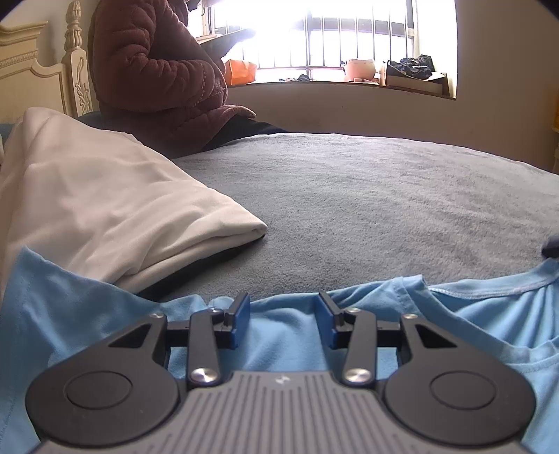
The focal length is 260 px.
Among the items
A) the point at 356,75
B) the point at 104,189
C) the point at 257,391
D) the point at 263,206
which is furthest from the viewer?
the point at 356,75

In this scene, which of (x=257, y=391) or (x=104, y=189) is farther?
(x=104, y=189)

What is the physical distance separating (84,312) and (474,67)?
1.598 metres

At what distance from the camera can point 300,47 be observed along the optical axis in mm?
1594

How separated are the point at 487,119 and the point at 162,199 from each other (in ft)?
4.929

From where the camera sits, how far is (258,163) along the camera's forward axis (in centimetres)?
41.4

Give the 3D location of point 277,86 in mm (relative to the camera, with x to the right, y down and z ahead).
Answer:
(-24, -792, 1179)

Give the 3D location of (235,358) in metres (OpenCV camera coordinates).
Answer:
(-0.025, 0.062, 0.127)

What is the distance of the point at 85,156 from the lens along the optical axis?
0.203 metres

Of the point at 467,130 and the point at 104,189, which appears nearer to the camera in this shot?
the point at 104,189

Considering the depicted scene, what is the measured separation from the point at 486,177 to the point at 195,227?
0.477 m

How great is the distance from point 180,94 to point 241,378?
1.912 feet

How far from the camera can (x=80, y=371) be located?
0.163ft

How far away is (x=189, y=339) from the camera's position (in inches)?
3.05

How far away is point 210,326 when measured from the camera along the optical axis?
0.286 feet

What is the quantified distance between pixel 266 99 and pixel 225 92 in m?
0.668

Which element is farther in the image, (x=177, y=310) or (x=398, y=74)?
(x=398, y=74)

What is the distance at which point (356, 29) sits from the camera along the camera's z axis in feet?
4.611

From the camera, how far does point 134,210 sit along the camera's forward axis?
233 millimetres

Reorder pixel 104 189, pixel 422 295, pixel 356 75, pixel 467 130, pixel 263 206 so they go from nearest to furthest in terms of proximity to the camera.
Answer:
pixel 422 295
pixel 104 189
pixel 263 206
pixel 467 130
pixel 356 75

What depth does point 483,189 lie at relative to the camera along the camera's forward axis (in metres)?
0.315

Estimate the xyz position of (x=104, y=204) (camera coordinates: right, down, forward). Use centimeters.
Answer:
(-17.2, -3.5, 21.0)

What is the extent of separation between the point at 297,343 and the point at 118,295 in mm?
123
